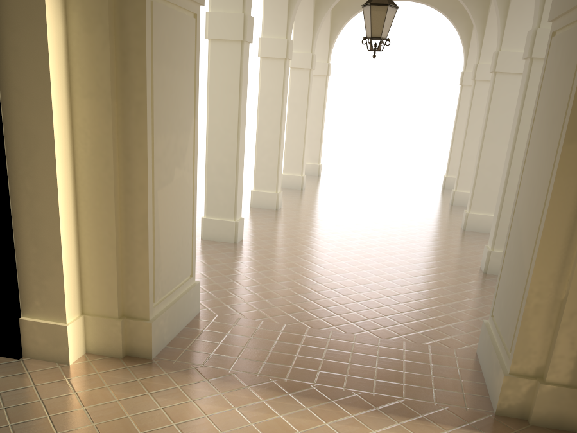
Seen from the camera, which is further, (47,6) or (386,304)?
(386,304)

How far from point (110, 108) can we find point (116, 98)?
5.3 inches

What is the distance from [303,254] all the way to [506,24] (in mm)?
6922

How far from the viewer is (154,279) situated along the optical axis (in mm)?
5830

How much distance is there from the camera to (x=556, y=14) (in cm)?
560

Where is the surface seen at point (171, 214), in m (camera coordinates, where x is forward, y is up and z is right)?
(6.15, 0.02, -1.26)

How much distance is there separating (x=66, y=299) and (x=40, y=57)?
2194 millimetres

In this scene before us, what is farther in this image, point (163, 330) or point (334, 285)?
point (334, 285)

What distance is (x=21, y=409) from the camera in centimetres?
466

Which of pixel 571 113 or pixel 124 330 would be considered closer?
pixel 571 113

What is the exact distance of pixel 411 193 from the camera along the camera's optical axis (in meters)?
19.3

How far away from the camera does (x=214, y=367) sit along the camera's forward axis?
5.72 meters

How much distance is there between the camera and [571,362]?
194 inches

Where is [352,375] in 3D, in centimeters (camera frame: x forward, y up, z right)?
(577, -167, 67)

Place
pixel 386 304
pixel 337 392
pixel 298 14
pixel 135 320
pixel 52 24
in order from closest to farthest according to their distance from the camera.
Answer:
pixel 52 24
pixel 337 392
pixel 135 320
pixel 386 304
pixel 298 14

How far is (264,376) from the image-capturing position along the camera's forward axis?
18.4 feet

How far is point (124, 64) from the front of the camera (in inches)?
210

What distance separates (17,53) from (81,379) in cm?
297

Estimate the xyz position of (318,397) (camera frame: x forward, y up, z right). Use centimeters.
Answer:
(526, -174, 29)

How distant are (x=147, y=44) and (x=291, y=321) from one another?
3.65 m

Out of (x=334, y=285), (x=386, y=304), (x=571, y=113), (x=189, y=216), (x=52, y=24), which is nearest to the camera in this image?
(x=571, y=113)

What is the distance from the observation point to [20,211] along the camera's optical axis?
535cm

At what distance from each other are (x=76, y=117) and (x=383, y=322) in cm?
443
